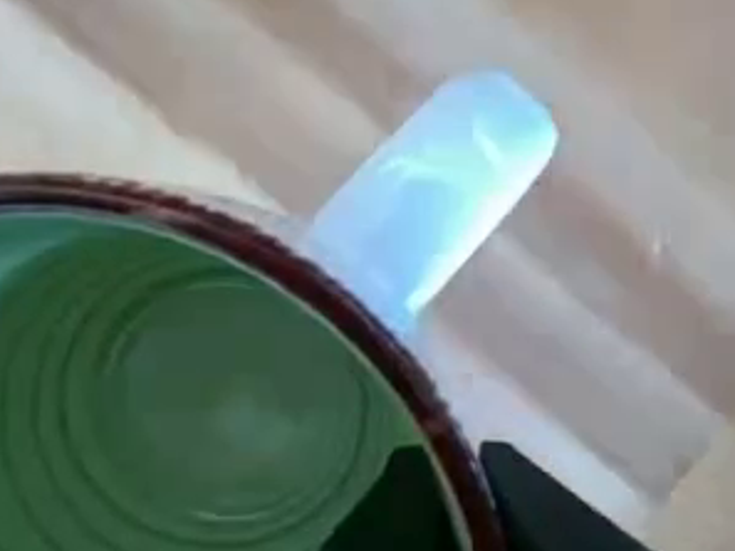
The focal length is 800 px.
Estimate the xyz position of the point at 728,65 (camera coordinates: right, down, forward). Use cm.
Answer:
(9.6, -5.5, 21.5)

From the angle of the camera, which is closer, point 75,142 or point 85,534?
point 85,534

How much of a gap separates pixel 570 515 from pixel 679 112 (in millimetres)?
164

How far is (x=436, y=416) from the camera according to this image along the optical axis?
2.93 inches

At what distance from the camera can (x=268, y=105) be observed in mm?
212

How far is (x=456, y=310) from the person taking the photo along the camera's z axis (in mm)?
208

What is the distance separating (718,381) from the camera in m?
0.208

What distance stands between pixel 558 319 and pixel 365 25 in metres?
0.091

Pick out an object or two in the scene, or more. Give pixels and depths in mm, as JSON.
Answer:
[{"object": "green mug", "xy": [48, 443], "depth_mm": 123}]

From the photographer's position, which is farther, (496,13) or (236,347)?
(496,13)

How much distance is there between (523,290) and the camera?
0.686 feet

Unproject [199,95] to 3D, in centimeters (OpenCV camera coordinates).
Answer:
(-4.3, -4.6, 21.2)

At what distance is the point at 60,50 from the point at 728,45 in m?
0.174

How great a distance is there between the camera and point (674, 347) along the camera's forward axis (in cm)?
20.9

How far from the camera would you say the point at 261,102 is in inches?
8.34

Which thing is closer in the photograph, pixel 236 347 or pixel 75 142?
pixel 236 347

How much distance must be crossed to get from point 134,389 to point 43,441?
1.6 cm

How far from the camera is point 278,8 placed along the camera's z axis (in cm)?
21.4
